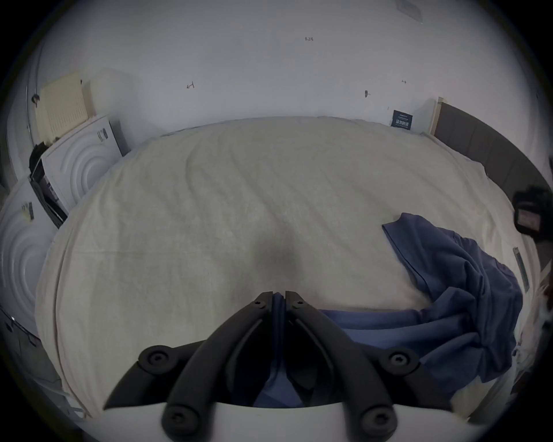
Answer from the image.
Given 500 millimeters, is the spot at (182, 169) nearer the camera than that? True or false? True.
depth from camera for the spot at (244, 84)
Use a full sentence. The picture puts the spot at (244, 84) at a depth of 647 millimeters.
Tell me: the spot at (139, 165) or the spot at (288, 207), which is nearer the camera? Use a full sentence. The spot at (139, 165) and the spot at (288, 207) differ in depth, and the closer of them is the spot at (288, 207).
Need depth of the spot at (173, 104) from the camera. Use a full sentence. From the viewpoint of this photo, the spot at (173, 104) is 672 millimeters away.
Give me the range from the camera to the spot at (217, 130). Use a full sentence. The spot at (217, 130) is at a depth of 586 millimeters.
